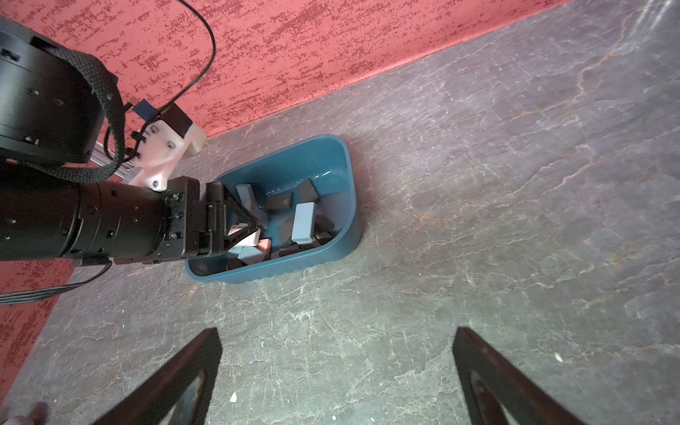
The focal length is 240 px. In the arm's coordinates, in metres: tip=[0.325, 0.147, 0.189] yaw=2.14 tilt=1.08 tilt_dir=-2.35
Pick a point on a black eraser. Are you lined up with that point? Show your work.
Black eraser: at (279, 202)
Going straight down, the gripper lands at: (407, 362)
Error right in the image ~ -0.165 m
Error up in the image ~ 0.204 m
Image right, in the arm's axes = (cos(yaw), sin(yaw)) = (cos(2.14), sin(2.14)) = (-0.539, 0.842)
Image up, in the arm's axes = (-sin(yaw), cos(yaw)) = (-0.842, -0.539)
Move = error right * image right + error up * image up = -0.165 * (-0.539, 0.842) + 0.204 * (-0.842, -0.539) = (-0.083, -0.249) m
Goal = tip + move = (0.325, 0.147) + (-0.083, -0.249) = (0.242, -0.102) m
Distance to move = sqrt((-0.083)**2 + (-0.249)**2) = 0.262 m
Lined up (within 0.02 m)? 0.262 >= 0.02, so no
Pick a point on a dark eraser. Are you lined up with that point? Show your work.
Dark eraser: at (308, 193)
Going straight down, the gripper lands at: (407, 362)
Error right in the image ~ -0.115 m
Error up in the image ~ 0.206 m
Image right, in the arm's axes = (cos(yaw), sin(yaw)) = (cos(2.14), sin(2.14)) = (-0.539, 0.842)
Image up, in the arm's axes = (-sin(yaw), cos(yaw)) = (-0.842, -0.539)
Move = error right * image right + error up * image up = -0.115 * (-0.539, 0.842) + 0.206 * (-0.842, -0.539) = (-0.111, -0.208) m
Goal = tip + move = (0.325, 0.147) + (-0.111, -0.208) = (0.214, -0.061) m
Distance to move = sqrt((-0.111)**2 + (-0.208)**2) = 0.236 m
Lined up (within 0.02 m)? 0.236 >= 0.02, so no
